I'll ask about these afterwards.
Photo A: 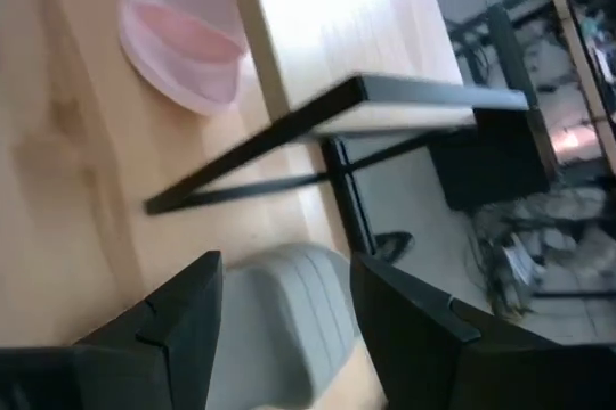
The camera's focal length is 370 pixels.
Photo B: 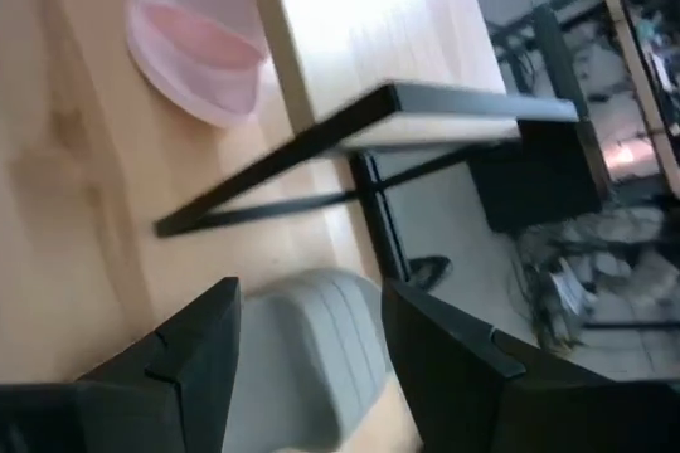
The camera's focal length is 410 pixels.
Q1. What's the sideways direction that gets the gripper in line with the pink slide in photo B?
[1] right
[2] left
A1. [2]

